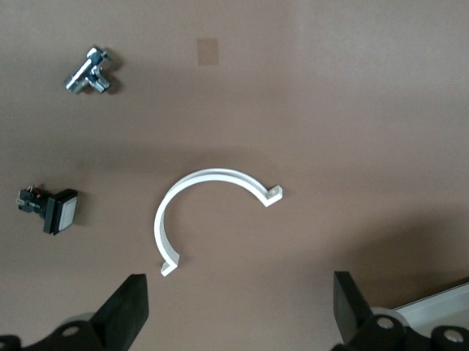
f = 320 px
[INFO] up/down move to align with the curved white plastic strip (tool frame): up 0.02 m
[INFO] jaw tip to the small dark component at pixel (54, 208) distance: 0.31 m
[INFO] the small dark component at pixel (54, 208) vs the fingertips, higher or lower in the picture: higher
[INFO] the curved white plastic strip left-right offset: left 0.02 m
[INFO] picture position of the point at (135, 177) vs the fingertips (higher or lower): higher
